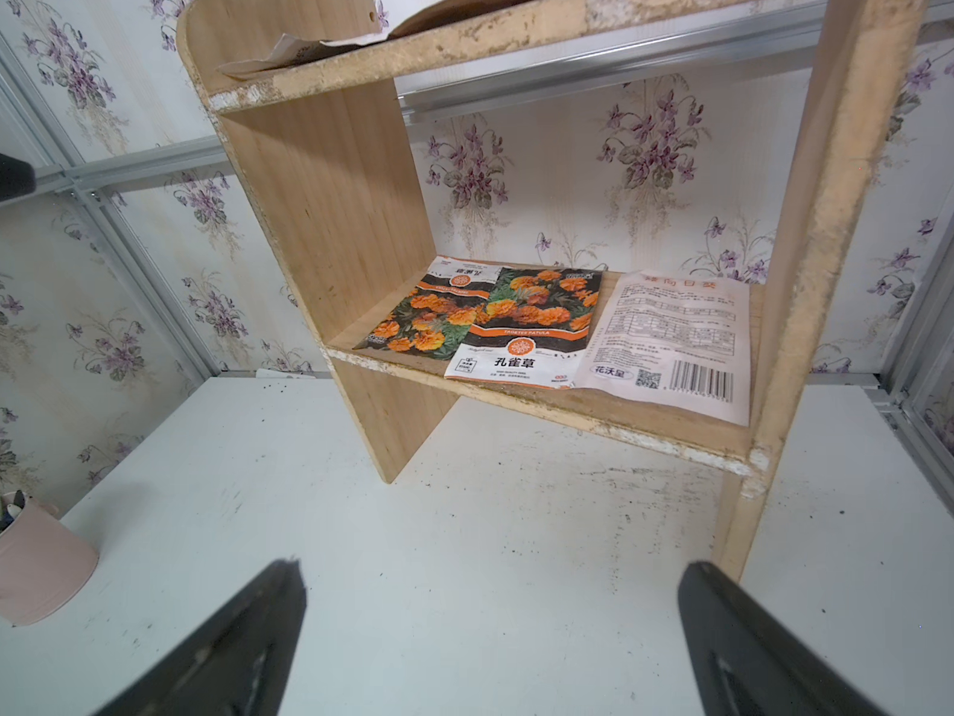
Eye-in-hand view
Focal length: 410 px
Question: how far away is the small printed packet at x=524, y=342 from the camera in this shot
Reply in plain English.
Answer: The small printed packet at x=524, y=342 sits about 13.8 inches away.

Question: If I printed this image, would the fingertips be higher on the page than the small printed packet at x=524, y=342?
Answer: No.

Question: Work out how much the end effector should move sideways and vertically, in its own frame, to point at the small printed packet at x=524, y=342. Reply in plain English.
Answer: The alignment correction needed for the small printed packet at x=524, y=342 in the end effector's frame is 1.3 inches right and 2.5 inches down.

